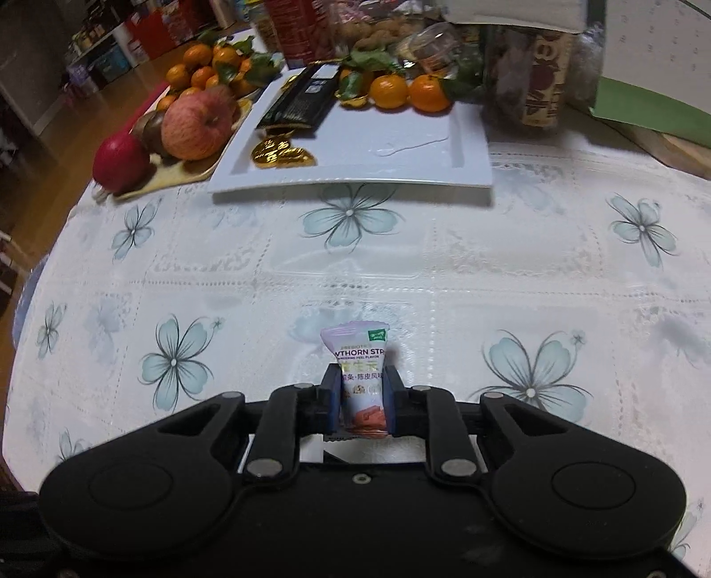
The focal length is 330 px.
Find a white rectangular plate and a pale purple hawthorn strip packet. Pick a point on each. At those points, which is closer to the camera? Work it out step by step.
White rectangular plate: at (400, 147), depth ≈ 27.8 cm
Pale purple hawthorn strip packet: at (358, 351), depth ≈ 14.3 cm
Depths: 14.3 < 27.8
Closer: pale purple hawthorn strip packet
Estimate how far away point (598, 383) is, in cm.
16.8
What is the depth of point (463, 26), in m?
0.246
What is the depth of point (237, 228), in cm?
26.9
